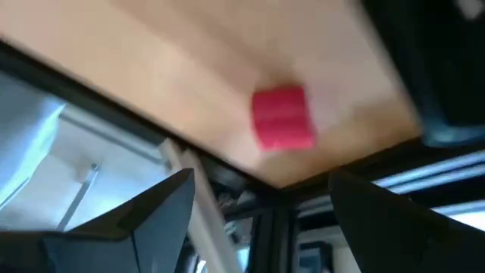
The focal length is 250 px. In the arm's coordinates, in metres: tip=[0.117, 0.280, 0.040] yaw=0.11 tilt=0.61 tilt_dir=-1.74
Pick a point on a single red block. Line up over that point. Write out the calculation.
Single red block: pixel (282, 117)
Going straight down, the gripper lands at: (273, 118)
Gap right in the picture ≈ 0.004 m
Gap up in the picture ≈ 0.001 m
Picture right, in the arm's axes = (cos(yaw), sin(yaw)) = (cos(0.11), sin(0.11)) = (0.994, 0.110)
Picture up, in the arm's axes = (-sin(yaw), cos(yaw)) = (-0.110, 0.994)
Move = gap right * picture right + gap up * picture up = 0.004 * (0.994, 0.110) + 0.001 * (-0.110, 0.994) = (0.004, 0.001) m
Goal = tip + move = (0.117, 0.280) + (0.004, 0.001) = (0.121, 0.281) m
Distance to move = sqrt(0.004^2 + 0.001^2) = 0.004 m
Lined up before the move (within 0.02 m)? 0.004 < 0.02, so yes
